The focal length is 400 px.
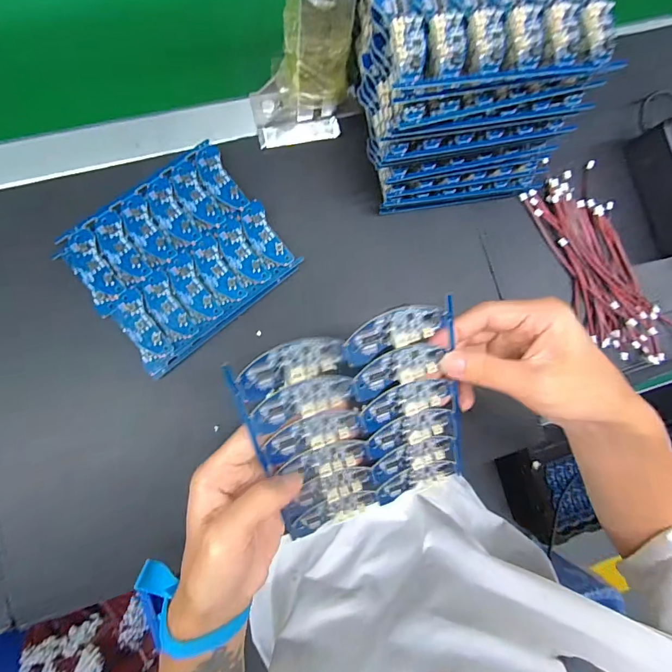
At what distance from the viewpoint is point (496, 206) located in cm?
40.6

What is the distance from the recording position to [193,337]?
0.345m

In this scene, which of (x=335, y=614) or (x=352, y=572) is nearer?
(x=335, y=614)

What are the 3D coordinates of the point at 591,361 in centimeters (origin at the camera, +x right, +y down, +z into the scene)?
(15.7, 1.6, 24.5)

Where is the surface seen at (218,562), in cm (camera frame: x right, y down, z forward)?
(-6.3, 12.1, 21.2)

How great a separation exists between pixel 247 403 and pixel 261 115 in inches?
11.68

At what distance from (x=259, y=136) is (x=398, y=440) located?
305mm

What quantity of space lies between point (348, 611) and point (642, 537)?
0.855 feet

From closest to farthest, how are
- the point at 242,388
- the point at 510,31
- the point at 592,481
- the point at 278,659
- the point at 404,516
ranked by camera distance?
the point at 242,388 → the point at 510,31 → the point at 592,481 → the point at 278,659 → the point at 404,516

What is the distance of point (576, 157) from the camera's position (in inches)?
16.52

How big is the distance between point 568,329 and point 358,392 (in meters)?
0.132

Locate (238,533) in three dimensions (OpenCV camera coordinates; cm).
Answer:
(-5.3, 10.7, 21.6)

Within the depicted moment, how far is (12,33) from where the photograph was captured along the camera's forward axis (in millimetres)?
612

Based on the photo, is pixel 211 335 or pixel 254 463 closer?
pixel 254 463

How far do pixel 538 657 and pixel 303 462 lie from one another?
0.615ft

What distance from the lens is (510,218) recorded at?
406mm

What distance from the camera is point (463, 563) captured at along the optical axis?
0.362m

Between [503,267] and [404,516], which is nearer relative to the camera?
[503,267]

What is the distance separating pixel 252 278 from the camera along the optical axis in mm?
355

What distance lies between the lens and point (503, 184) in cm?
38.3

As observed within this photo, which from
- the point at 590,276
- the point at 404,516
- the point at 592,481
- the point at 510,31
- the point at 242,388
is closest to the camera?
the point at 242,388

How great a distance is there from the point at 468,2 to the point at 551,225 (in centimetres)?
22.9

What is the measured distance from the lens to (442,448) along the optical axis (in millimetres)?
290
